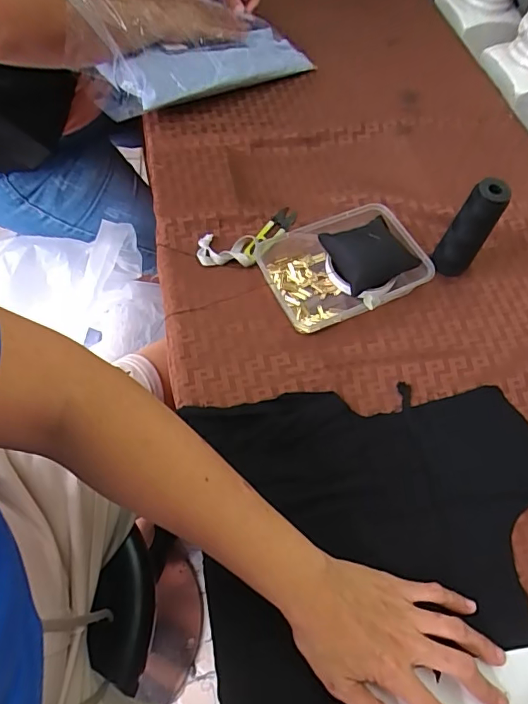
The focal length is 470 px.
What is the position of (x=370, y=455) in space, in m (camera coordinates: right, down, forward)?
(0.099, 0.097, 0.443)

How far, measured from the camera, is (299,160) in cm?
62.5

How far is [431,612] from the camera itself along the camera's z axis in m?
0.369

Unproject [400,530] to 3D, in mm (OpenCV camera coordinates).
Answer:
(120, 156, 414)

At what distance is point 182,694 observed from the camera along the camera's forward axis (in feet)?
2.862

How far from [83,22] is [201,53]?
6.45 inches

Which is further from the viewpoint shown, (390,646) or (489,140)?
(489,140)

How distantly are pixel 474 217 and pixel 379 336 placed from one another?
154 mm

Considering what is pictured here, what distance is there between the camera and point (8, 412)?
270 mm

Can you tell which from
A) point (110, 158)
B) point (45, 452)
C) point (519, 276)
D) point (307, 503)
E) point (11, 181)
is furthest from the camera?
point (110, 158)

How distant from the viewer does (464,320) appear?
1.717ft

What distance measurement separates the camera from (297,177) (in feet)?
2.009

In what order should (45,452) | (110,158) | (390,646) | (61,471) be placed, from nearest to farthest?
1. (45,452)
2. (390,646)
3. (61,471)
4. (110,158)

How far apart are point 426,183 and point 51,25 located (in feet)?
1.617

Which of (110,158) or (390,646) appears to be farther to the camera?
(110,158)

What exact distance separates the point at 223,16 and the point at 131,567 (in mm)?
736

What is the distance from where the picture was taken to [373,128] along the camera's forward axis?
64.4cm

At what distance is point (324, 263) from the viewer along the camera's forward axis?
0.550 m

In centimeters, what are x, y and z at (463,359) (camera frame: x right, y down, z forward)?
(21.2, 0.8, 50.3)

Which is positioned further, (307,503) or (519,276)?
(519,276)

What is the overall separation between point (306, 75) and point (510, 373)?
1.707 ft

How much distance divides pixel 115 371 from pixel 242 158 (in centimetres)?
39.8

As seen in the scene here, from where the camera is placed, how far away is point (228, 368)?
487 mm
